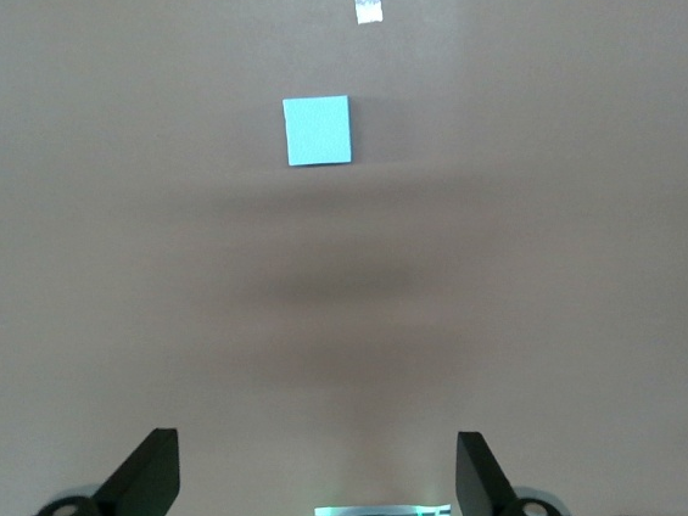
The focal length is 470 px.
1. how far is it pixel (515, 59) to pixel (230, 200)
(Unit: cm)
Estimated: 33.3 cm.
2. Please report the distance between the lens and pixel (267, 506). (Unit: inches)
26.6 in.
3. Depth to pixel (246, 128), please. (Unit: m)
Approximately 0.501 m.
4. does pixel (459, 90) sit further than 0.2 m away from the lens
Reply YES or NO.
YES
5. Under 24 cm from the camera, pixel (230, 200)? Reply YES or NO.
NO
